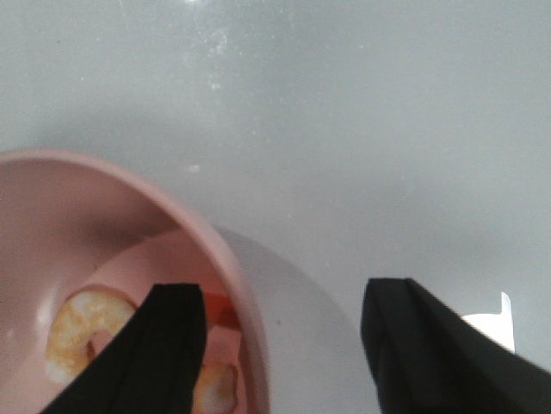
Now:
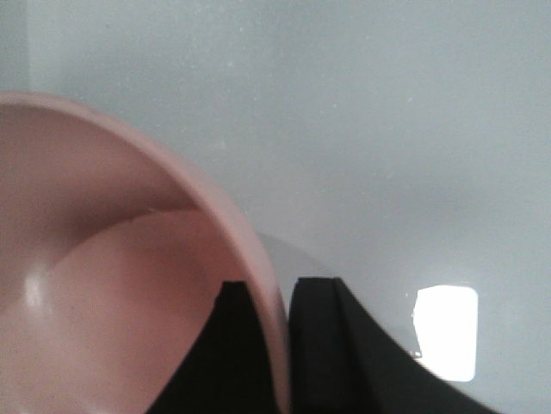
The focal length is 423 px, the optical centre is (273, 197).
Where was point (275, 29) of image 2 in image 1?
[223, 25]
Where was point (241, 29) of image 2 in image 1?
[188, 30]
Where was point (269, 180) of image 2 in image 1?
[235, 180]
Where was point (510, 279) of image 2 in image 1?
[505, 252]
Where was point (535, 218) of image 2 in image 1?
[520, 182]
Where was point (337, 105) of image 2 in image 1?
[295, 92]
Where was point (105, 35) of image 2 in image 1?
[56, 57]
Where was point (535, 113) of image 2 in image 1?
[503, 70]
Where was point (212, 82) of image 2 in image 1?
[165, 87]
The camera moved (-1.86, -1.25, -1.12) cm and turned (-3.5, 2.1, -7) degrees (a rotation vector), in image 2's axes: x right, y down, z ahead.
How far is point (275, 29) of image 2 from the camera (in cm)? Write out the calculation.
Match in image 1: (223, 25)
Lens distortion: small
Corrected for the turn = (223, 25) rotated by (3.5, -2.1, 7) degrees = (229, -13)
Shift in x = 229 - 275 = -46 px
Pixels from centre = 229 - 273 = -44 px
Depth = (focal length * move right - pixels from centre * move ahead) / shift = (423 * (-1.86) - (-44) * (-1.12)) / (-46) = (-786.78 - 49.28) / (-46) = -836.06 / (-46) = 18.2 cm
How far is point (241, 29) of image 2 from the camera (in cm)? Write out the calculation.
Match in image 1: (188, 30)
Lens distortion: small
Corrected for the turn = (188, 30) rotated by (3.5, -2.1, 7) degrees = (193, -12)
Shift in x = 193 - 241 = -48 px
Pixels from centre = 193 - 273 = -80 px
Depth = (focal length * move right - pixels from centre * move ahead) / shift = (423 * (-1.86) - (-80) * (-1.12)) / (-48) = (-786.78 - 89.6) / (-48) = -876.38 / (-48) = 18.3 cm
